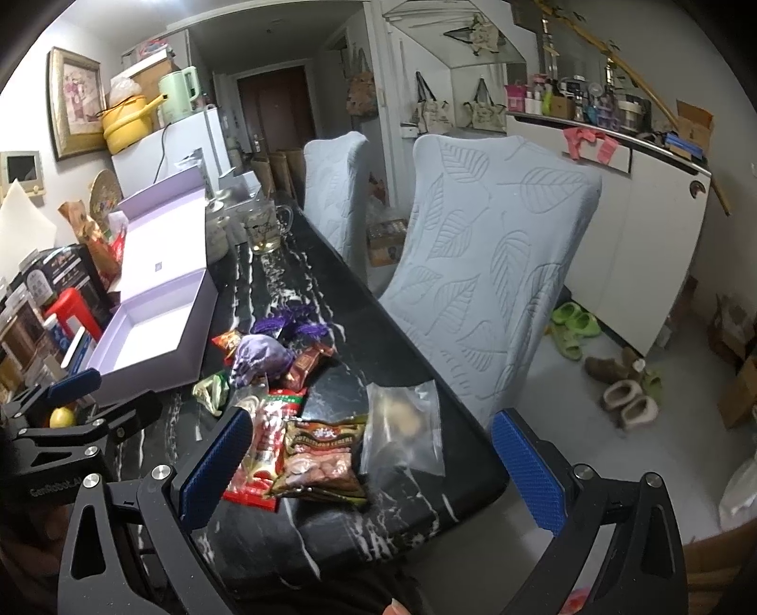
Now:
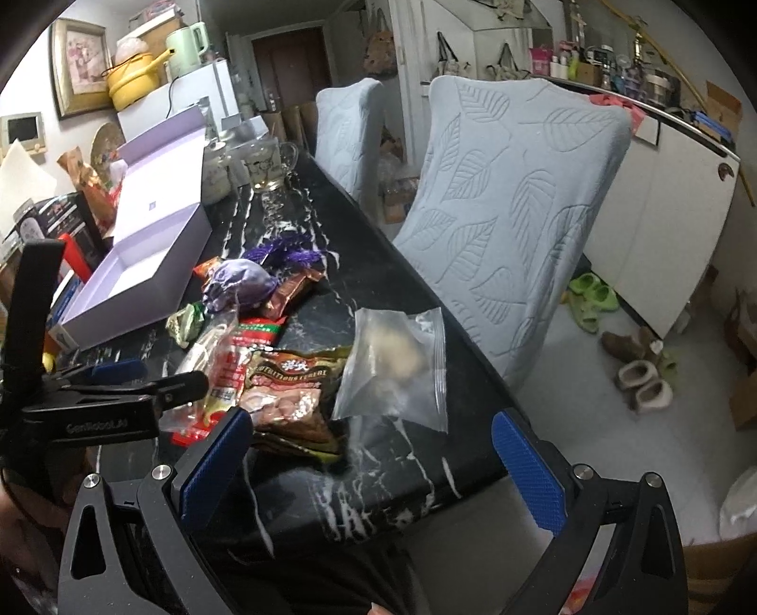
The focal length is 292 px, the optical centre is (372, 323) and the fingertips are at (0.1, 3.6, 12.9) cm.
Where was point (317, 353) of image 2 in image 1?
[340, 421]
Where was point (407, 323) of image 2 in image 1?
[409, 395]
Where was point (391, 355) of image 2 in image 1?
[398, 421]
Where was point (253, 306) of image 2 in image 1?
[275, 378]
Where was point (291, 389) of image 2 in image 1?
[328, 454]
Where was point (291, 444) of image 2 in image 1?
[331, 494]
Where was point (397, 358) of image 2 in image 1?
[403, 422]
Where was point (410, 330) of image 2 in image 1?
[411, 400]
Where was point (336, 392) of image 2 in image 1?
[360, 453]
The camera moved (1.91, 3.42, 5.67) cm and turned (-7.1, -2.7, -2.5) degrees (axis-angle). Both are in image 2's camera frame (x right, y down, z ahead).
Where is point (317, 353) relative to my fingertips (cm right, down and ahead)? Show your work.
Same point in image 1: (340, 421)
Lens distortion: small
Corrected for the turn = (340, 421) rotated by (7.1, 2.7, 2.5) degrees = (351, 381)
Shift in x = 351 - 317 = 34 px
Pixels from centre = 351 - 372 = -21 px
Depth = (focal length * move right - pixels from centre * move ahead) / shift = (292 * 1.91 - (-21) * 5.67) / 34 = (557.72 - (-119.07)) / 34 = 676.79 / 34 = 19.9 cm
Right of the camera = (x - centre x) * depth / focal length = (317 - 372) * 19.9 / 292 = -3.7 cm
Down from the camera = (y - centre y) * depth / focal length = (353 - 323) * 19.9 / 292 = 2.0 cm
Offset = (right, down, depth) - fingertips = (-3.7, 2.0, 19.9) - (0.1, 3.6, 12.9) = (-3.8, -1.6, 7.0) cm
Would the fingertips close on that exact spot? no
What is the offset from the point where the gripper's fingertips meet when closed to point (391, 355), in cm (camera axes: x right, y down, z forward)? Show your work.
Same point in image 1: (398, 421)
Lens distortion: too large to triangulate
Depth by eye: about 18.6 cm
Right of the camera = (x - centre x) * depth / focal length = (391 - 372) * 18.6 / 292 = 1.2 cm
Down from the camera = (y - centre y) * depth / focal length = (355 - 323) * 18.6 / 292 = 2.0 cm
Offset = (right, down, depth) - fingertips = (1.2, 2.0, 18.6) - (0.1, 3.6, 12.9) = (1.1, -1.6, 5.7) cm
Would the fingertips close on that exact spot? no
